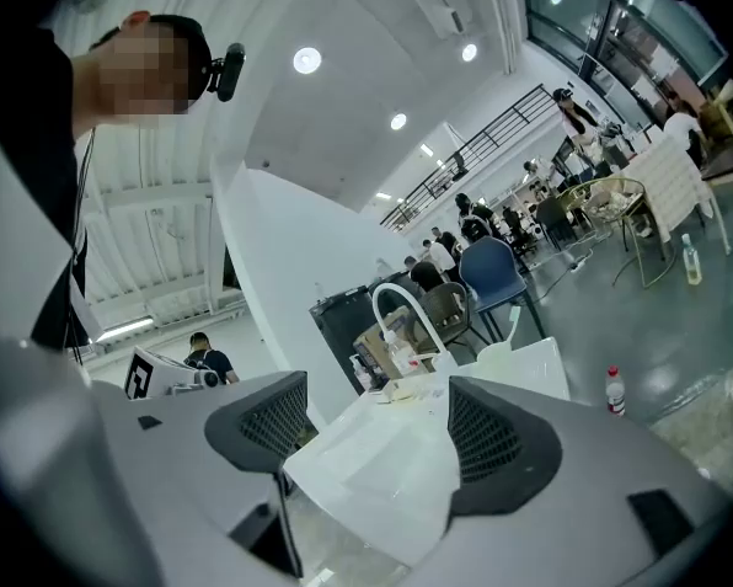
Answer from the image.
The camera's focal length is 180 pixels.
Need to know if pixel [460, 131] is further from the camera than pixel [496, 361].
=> Yes.
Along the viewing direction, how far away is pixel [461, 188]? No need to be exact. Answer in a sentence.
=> Pixel [461, 188] sits about 4.9 m away.
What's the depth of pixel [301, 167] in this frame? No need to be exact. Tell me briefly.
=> Approximately 5.0 m.
